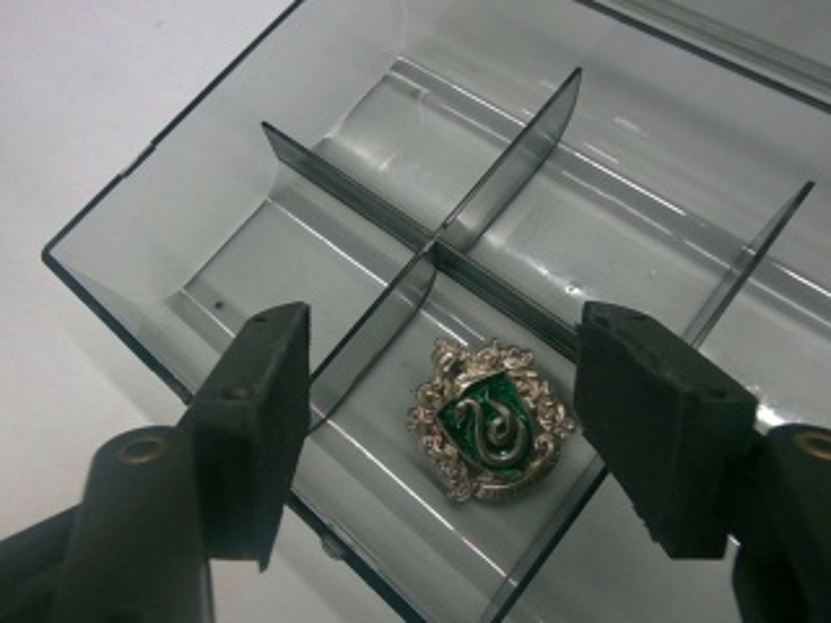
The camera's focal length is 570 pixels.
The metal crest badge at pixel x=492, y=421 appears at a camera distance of 12.7 centimetres.
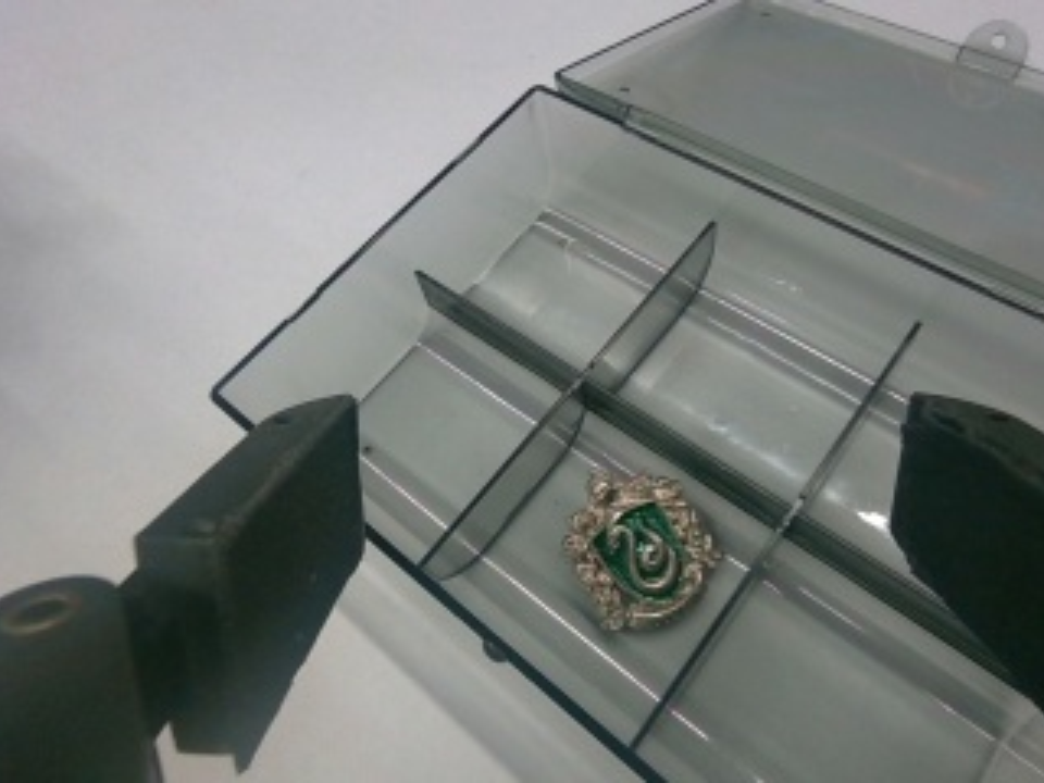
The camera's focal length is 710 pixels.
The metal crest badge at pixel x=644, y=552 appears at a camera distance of 16.7 centimetres.
